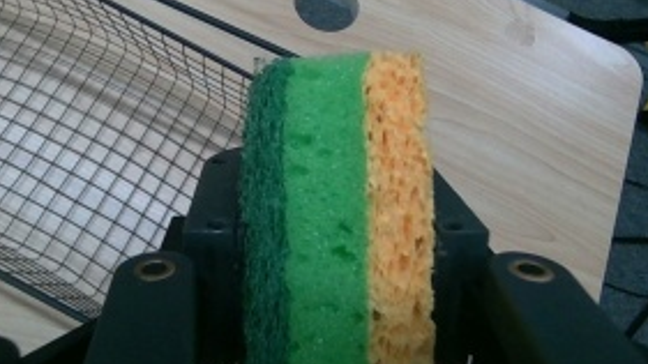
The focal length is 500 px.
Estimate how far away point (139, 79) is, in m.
0.337
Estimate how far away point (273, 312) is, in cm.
7.0
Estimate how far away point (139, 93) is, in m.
0.334
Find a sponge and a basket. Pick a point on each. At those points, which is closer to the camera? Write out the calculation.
Sponge: at (337, 210), depth ≈ 7.1 cm
Basket: at (47, 192), depth ≈ 30.6 cm
Compare the depths: 7.1 < 30.6
Closer to the camera: sponge
